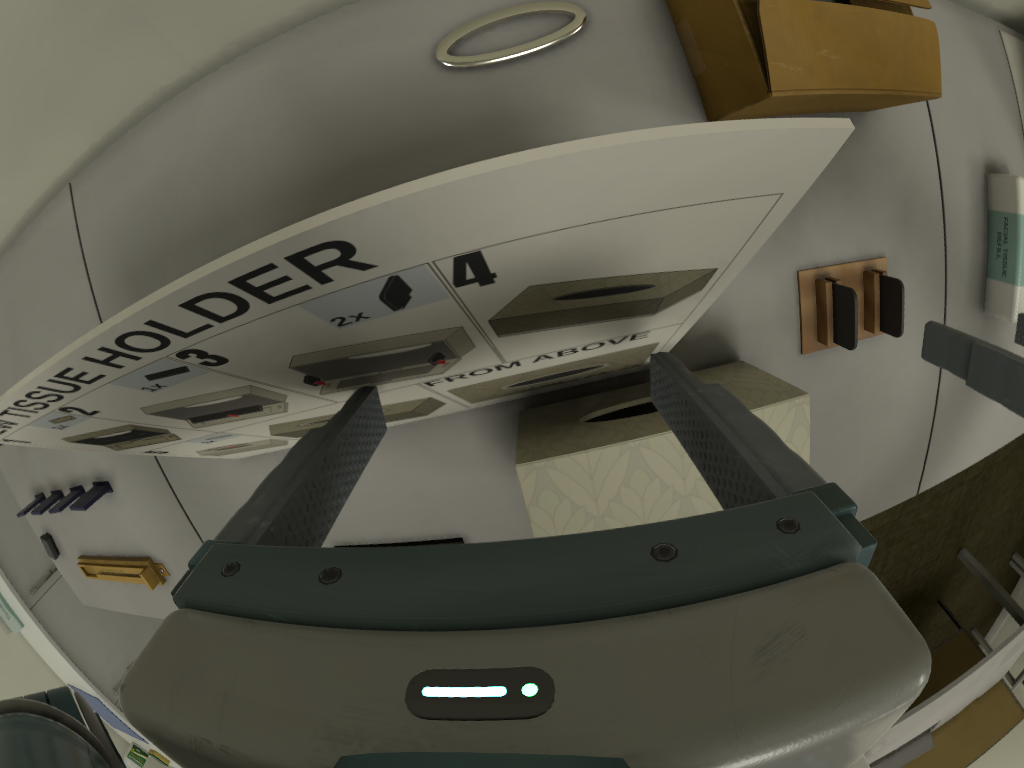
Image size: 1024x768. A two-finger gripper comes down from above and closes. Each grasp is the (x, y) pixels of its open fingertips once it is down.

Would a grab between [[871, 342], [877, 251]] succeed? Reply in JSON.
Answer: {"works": true}

